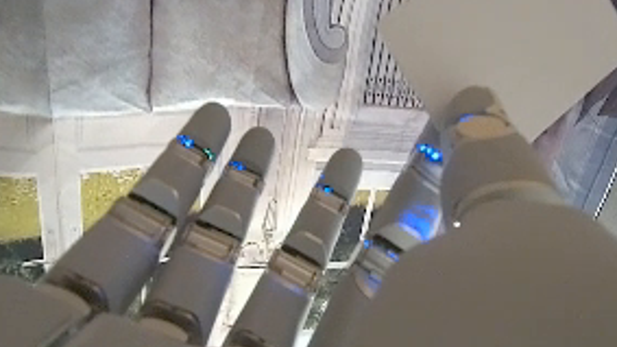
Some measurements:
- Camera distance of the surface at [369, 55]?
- 695 millimetres.
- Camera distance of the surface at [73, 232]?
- 573 millimetres.
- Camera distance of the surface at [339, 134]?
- 720 millimetres.
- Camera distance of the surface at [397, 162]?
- 771 millimetres.
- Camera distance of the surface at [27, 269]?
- 559 millimetres.
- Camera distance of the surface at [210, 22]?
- 583 millimetres.
